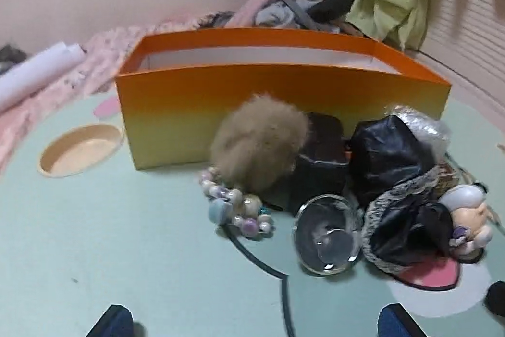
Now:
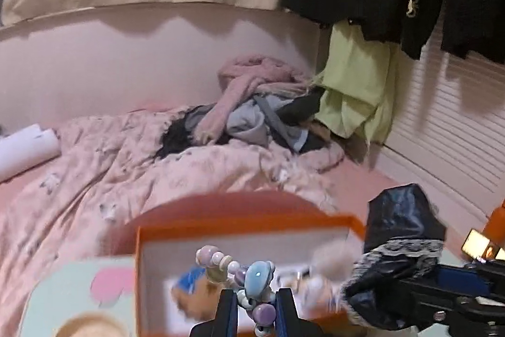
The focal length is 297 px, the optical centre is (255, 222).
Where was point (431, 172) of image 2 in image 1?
[467, 77]
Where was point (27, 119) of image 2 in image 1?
[52, 40]
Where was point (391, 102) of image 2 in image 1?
[425, 8]
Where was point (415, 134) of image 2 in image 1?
[450, 40]
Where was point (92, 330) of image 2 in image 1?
[89, 144]
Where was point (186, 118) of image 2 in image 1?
[214, 22]
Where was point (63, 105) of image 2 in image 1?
[88, 23]
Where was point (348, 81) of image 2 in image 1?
out of view
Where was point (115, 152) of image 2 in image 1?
hidden
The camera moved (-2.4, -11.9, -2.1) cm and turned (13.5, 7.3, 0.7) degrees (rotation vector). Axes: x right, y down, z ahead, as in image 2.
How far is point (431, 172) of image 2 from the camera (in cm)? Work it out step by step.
In image 1: (467, 77)
Lens distortion: too large to triangulate
Estimated depth ≈ 89.5 cm
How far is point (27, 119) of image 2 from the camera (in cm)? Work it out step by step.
In image 1: (52, 40)
Lens distortion: too large to triangulate
Estimated depth ≈ 100.1 cm
